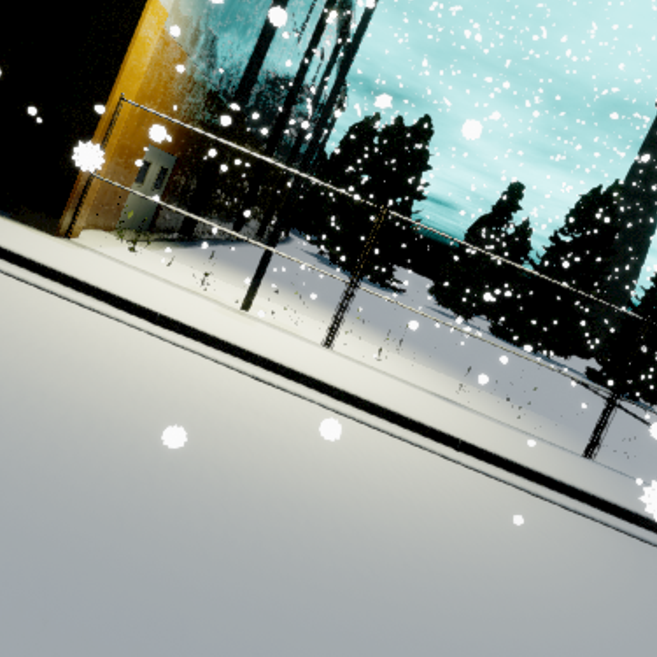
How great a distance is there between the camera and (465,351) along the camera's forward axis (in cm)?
2319

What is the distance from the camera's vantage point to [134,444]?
5.10 meters

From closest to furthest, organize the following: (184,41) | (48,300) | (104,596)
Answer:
(104,596)
(48,300)
(184,41)

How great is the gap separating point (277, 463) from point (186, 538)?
1.85 m

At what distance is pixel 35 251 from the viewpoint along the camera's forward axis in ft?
29.6

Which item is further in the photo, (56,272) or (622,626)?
(56,272)

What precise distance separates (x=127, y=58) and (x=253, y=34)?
391 inches

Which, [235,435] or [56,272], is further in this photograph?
[56,272]

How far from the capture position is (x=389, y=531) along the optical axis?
18.2 feet

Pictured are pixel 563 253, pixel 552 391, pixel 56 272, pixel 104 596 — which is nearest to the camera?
pixel 104 596

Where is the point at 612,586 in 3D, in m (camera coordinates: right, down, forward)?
(3.15, 2.80, 6.57)

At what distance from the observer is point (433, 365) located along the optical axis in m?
16.0

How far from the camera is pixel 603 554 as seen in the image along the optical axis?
742 centimetres

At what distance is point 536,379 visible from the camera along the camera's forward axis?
79.6 ft

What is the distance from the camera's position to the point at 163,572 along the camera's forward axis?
12.3 feet

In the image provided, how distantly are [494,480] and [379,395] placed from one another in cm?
214

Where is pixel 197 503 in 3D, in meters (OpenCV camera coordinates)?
(-1.03, 1.34, 4.61)

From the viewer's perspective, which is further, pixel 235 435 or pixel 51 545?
pixel 235 435

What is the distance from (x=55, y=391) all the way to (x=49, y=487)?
157cm

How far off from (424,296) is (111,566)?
63102mm

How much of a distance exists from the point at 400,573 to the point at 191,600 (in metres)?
1.96

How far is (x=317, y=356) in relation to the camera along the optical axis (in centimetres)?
1020

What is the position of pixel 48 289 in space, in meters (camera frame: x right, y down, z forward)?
(-4.05, -0.60, 8.14)
